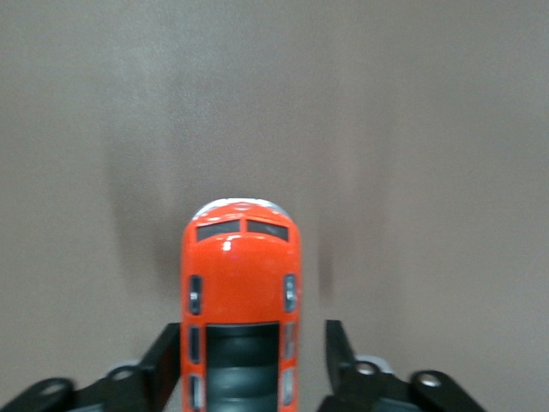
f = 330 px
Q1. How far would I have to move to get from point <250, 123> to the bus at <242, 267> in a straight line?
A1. 8.1 cm.

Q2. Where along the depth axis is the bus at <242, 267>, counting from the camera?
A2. 12.1 cm.

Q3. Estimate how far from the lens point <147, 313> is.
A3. 16.7 cm.

